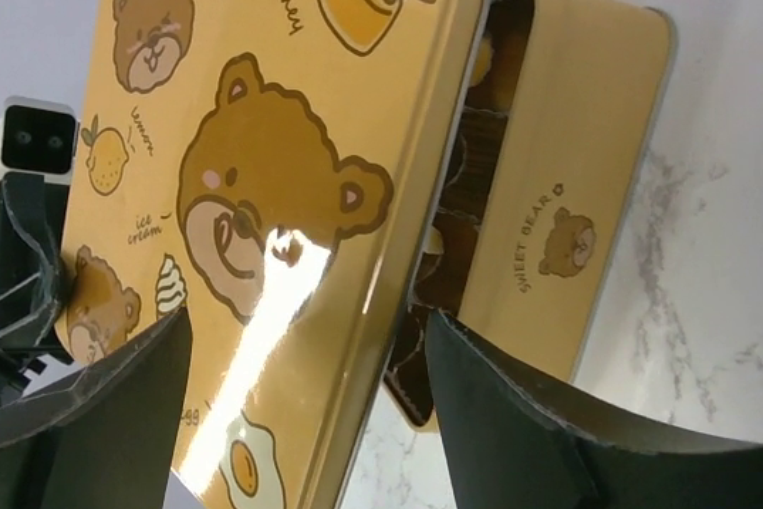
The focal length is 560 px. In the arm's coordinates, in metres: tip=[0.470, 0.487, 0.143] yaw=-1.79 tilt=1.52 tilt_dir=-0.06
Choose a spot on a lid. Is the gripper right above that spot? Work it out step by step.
Lid: at (353, 273)
Where the gripper would land: (307, 323)
Gap right in the image: about 0.024 m
Gap up in the image: about 0.004 m
Image right, in the arm's axes = (cos(yaw), sin(yaw)) = (cos(-1.79), sin(-1.79)) = (-0.217, -0.976)
Image up, in the arm's axes = (-sin(yaw), cos(yaw)) = (0.976, -0.217)
Move = gap right * image right + gap up * image up = 0.024 * (-0.217, -0.976) + 0.004 * (0.976, -0.217) = (-0.001, -0.024) m
New position = tip + move = (0.470, 0.487) + (-0.001, -0.024) = (0.469, 0.463) m
Distance to move = sqrt((-0.001)^2 + (-0.024)^2) = 0.024 m
Lined up (within 0.02 m)? 0.024 >= 0.02, so no
